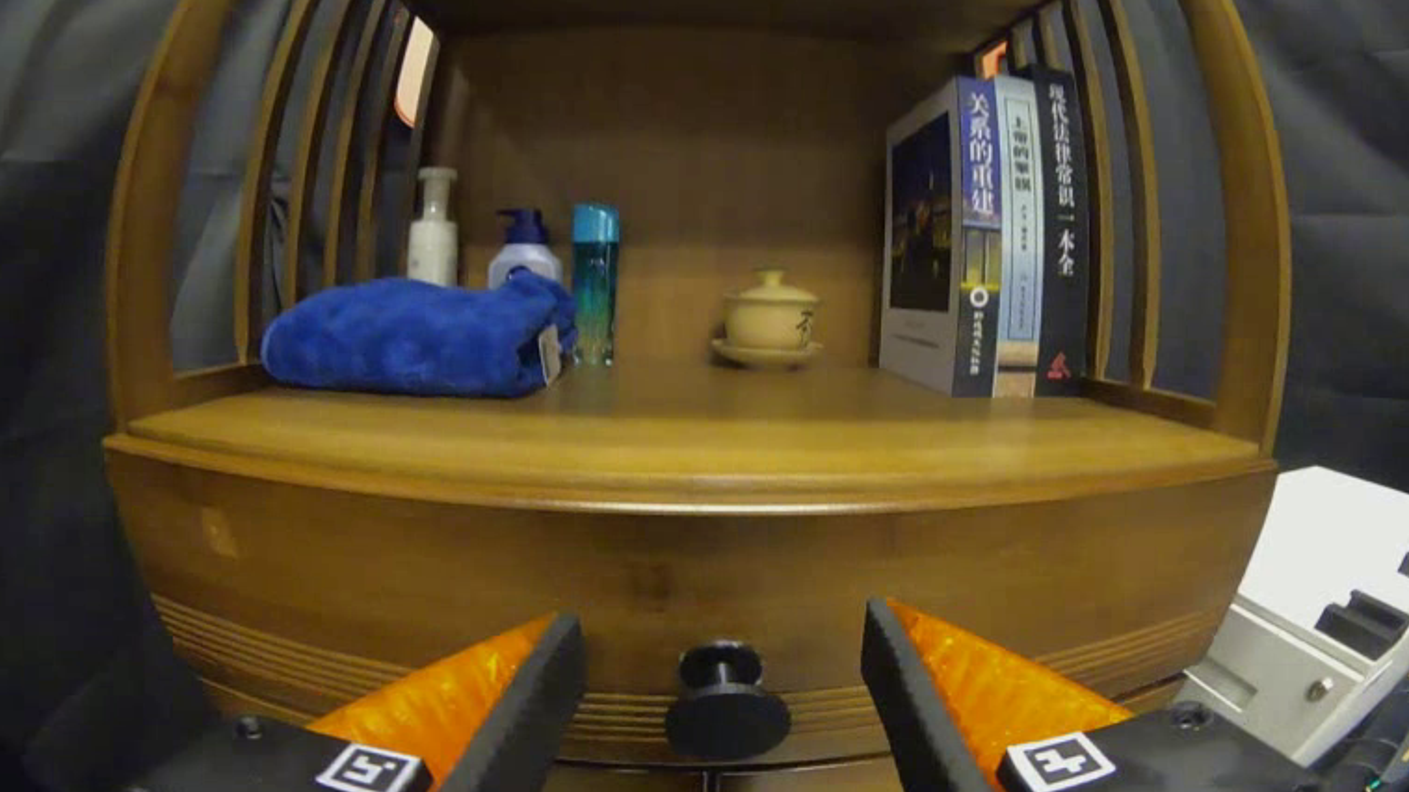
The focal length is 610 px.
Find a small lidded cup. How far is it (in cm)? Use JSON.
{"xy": [768, 318], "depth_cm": 47.9}
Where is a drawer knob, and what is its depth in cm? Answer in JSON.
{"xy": [725, 698], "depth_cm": 17.7}
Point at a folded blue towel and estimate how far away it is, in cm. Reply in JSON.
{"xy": [415, 339], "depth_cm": 31.5}
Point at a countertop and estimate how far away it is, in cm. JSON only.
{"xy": [711, 439], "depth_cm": 26.7}
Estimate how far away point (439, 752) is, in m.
0.080
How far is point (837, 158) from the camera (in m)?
0.569
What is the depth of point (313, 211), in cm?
35.3
